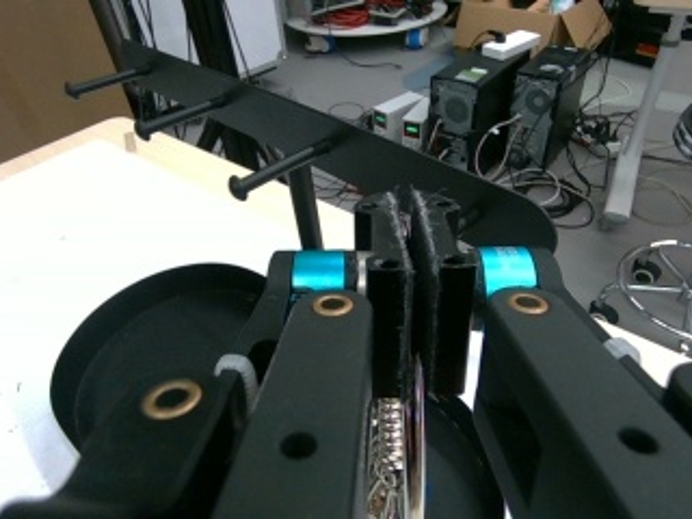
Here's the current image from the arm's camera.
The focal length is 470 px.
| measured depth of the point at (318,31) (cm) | 256.5 |
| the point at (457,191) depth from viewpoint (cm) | 14.4 |
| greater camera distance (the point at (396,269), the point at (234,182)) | point at (234,182) |
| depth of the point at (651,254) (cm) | 123.0 |
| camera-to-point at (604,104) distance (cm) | 198.3 |
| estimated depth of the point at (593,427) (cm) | 5.1 |
